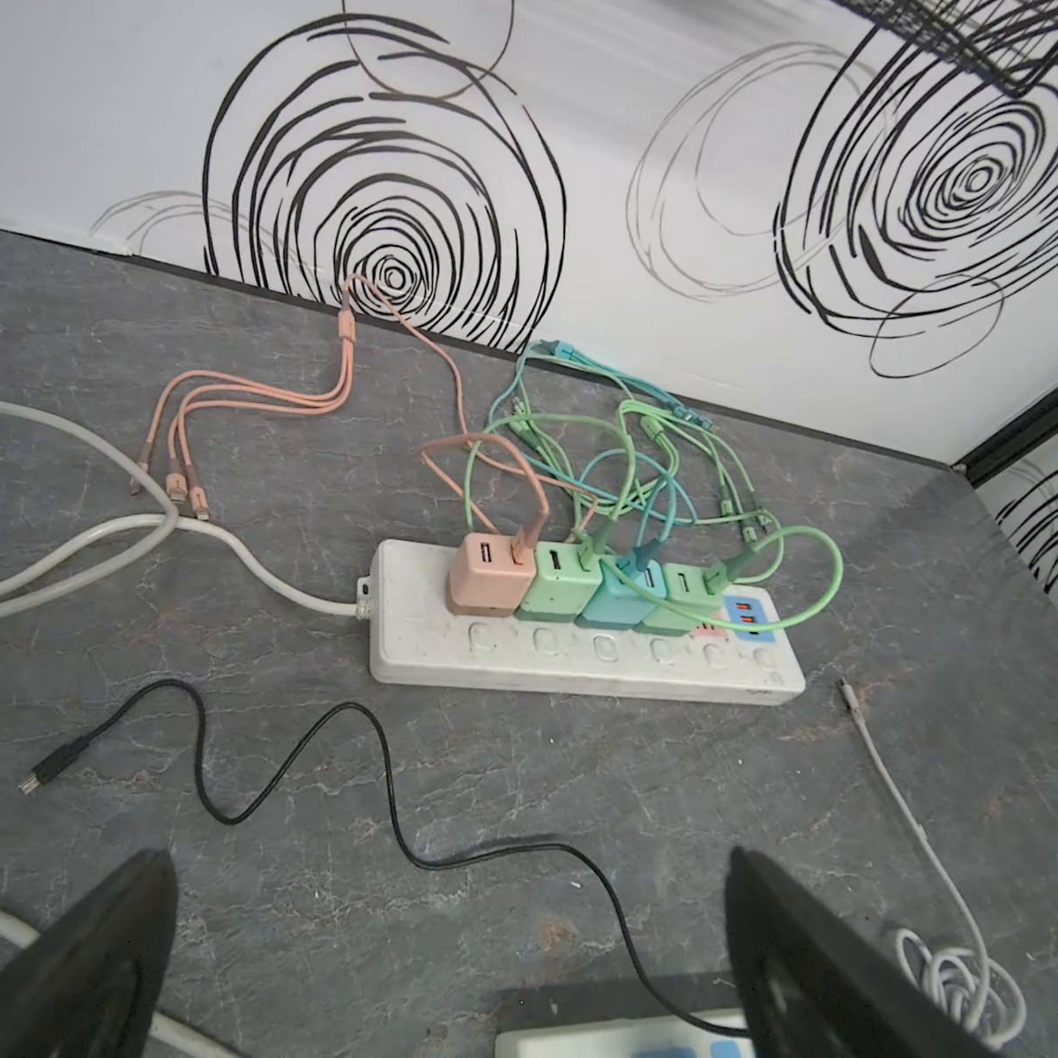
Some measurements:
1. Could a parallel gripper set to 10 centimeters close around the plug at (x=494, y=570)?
Yes.
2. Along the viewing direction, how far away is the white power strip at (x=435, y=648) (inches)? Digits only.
13.1
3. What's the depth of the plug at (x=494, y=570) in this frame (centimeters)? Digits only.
31.9
